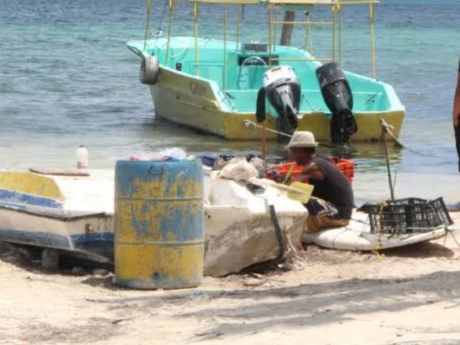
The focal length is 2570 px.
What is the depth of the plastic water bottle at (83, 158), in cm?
2118.7
